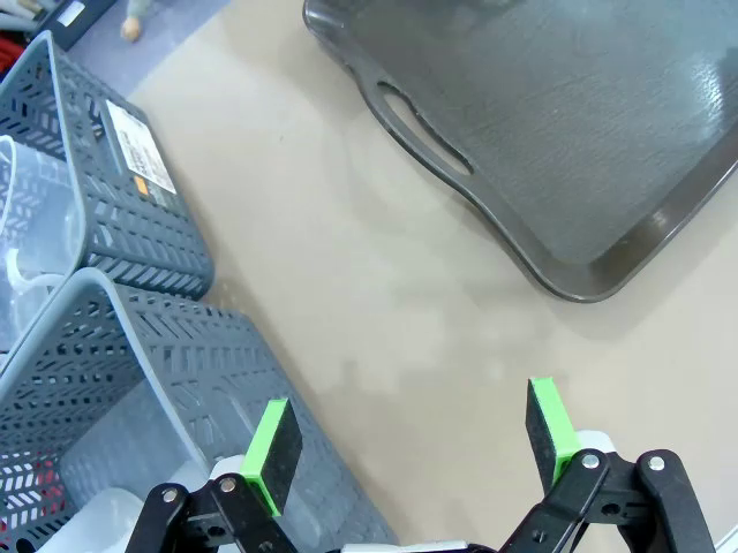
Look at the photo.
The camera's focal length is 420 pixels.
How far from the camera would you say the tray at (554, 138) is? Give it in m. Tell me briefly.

Maybe 0.233 metres.

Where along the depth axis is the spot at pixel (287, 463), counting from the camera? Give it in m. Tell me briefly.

The depth is 0.122 metres.

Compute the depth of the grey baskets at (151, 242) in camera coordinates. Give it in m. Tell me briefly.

I'd estimate 0.212 metres.

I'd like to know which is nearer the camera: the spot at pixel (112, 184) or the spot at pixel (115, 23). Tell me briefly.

Closer: the spot at pixel (112, 184)

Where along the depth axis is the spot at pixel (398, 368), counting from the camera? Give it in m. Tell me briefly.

The spot at pixel (398, 368) sits about 0.246 metres away.

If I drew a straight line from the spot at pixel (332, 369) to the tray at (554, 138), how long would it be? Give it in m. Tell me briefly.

0.199 metres

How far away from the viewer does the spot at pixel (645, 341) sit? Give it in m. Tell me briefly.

Its depth is about 0.213 metres.

